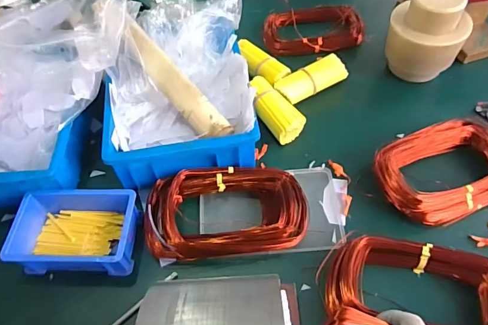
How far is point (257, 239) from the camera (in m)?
0.474
